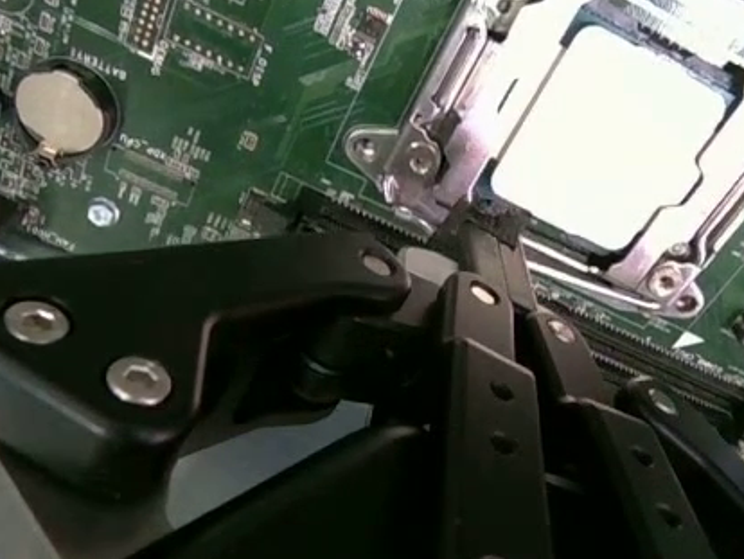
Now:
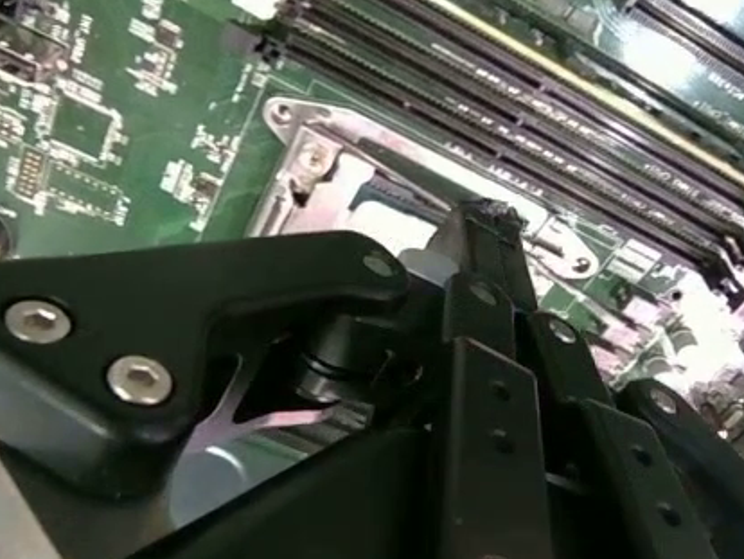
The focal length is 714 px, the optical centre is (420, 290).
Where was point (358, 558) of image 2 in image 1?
on the gripper
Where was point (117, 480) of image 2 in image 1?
on the gripper
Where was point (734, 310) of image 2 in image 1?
out of view
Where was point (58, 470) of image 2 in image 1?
on the gripper
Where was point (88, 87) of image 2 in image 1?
out of view
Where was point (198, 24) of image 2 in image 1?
out of view
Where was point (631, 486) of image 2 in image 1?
on the gripper
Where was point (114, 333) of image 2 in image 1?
on the gripper
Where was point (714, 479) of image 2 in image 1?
on the gripper
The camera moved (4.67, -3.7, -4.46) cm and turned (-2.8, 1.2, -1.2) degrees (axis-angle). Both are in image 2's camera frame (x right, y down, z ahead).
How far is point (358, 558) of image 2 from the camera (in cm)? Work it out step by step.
Match in image 1: it moves with the camera, so can't triangulate
Depth ≈ 6.9 cm
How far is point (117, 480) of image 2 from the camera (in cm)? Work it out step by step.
Match in image 1: it moves with the camera, so can't triangulate
Depth ≈ 7.0 cm
